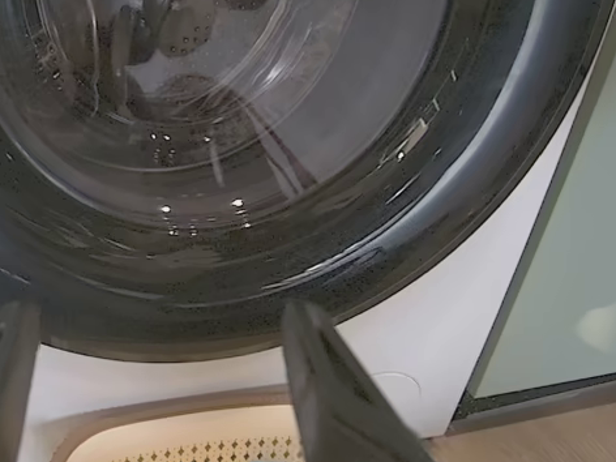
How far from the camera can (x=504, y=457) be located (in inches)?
29.83

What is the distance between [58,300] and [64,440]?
0.15m

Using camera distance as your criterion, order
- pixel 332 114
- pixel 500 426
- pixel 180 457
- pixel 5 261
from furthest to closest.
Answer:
pixel 500 426, pixel 180 457, pixel 332 114, pixel 5 261

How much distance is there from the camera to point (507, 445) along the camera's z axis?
0.78m

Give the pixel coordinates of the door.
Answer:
[189,59]

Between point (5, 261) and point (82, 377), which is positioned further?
point (82, 377)

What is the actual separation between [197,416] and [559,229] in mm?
349

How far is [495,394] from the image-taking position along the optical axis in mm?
724

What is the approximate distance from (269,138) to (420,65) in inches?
4.26

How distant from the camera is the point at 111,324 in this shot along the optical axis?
1.407 ft

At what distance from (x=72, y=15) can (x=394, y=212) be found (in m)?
0.25

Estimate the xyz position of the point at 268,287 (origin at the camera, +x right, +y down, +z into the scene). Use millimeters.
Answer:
(-29, 42, 468)

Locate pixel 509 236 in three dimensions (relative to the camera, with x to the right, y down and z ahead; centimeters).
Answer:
(16.4, 0.5, 58.4)

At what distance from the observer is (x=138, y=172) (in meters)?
0.43

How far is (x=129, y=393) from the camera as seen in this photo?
0.52m

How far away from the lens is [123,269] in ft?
1.39

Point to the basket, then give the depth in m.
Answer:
(166, 458), 0.556 m

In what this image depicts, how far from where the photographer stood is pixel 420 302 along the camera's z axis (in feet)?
1.93

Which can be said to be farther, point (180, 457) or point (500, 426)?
point (500, 426)
